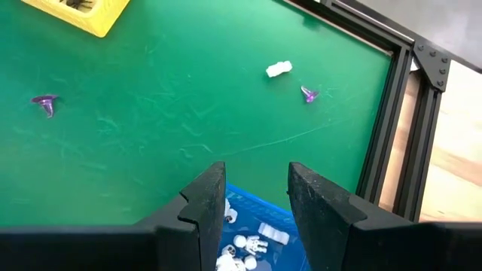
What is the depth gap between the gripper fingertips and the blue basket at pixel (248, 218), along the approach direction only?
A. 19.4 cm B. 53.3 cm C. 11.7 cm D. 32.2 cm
C
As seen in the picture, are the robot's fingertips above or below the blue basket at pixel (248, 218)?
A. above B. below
A
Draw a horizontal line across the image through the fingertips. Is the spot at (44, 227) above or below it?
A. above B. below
B
